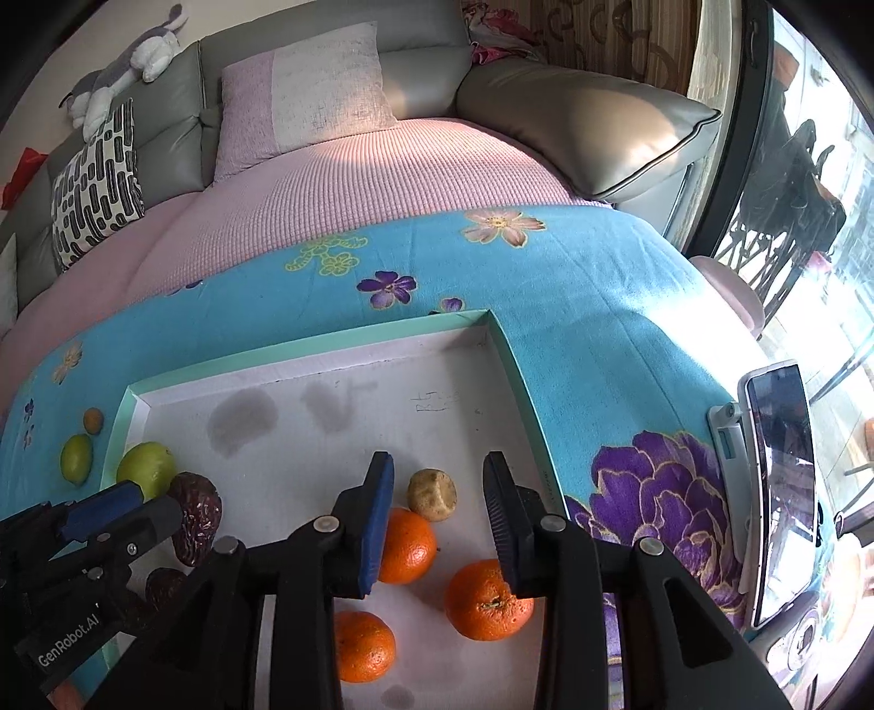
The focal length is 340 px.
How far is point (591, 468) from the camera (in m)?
0.17
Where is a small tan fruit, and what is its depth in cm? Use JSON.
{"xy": [432, 496], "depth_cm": 14.7}
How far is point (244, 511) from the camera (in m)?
0.16
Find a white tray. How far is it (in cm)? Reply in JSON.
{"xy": [429, 397], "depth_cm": 20.2}
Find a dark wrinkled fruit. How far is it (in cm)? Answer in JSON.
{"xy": [198, 499], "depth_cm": 14.1}
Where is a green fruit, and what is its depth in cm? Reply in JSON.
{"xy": [156, 467], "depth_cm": 15.1}
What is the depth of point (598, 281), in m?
0.25
